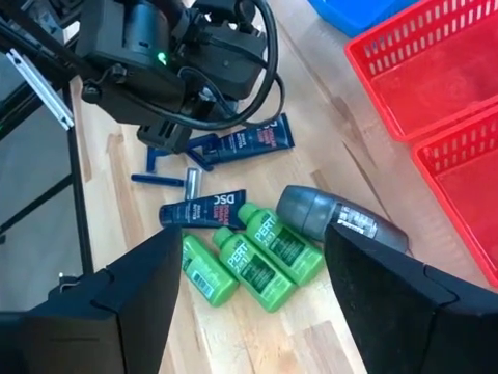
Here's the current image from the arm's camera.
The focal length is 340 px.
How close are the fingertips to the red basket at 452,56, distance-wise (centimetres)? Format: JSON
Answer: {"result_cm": 32.0}
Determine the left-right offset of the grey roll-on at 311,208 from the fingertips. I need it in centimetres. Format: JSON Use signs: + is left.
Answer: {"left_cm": -6.2}
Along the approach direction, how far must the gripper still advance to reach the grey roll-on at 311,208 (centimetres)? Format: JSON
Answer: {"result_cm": 17.5}
